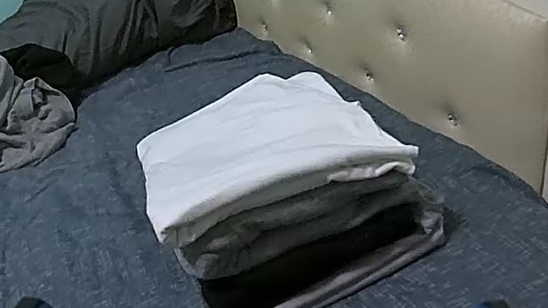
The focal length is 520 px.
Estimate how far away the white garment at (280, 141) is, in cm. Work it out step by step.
Real span: about 23.2 cm
Opposite edges: (146, 184), (368, 114)
Span in the image = sqrt((368 - 146)^2 + (184 - 114)^2) = 233 px
Distance from the camera = focal length * real span / span in the image = 520 * 23.2 / 233 = 51.8 cm
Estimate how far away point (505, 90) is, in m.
0.532
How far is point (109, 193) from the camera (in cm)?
79.3
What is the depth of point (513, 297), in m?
0.418
